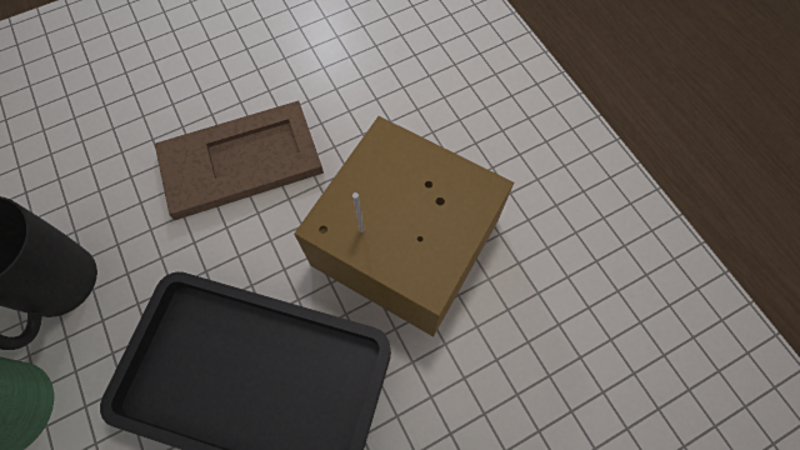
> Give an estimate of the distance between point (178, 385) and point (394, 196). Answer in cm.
Approx. 23.2 centimetres
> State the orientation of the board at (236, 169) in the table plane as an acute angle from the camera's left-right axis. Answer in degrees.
Approx. 20°
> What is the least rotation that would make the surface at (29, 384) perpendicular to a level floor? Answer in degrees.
Approx. 0°
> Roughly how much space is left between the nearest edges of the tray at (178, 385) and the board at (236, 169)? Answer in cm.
Approx. 6.2 centimetres
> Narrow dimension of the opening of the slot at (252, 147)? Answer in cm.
Approx. 4.1 centimetres
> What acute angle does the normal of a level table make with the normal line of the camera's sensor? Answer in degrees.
Approx. 23°
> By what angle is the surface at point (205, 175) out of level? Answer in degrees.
Approx. 1°
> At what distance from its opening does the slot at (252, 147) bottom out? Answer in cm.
Approx. 0.7 centimetres
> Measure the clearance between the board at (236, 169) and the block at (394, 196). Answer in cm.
Approx. 4.2 centimetres
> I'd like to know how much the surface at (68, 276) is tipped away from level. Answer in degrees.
Approx. 88°
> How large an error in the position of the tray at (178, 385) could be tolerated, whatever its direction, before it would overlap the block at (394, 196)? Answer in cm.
Approx. 2.1 centimetres
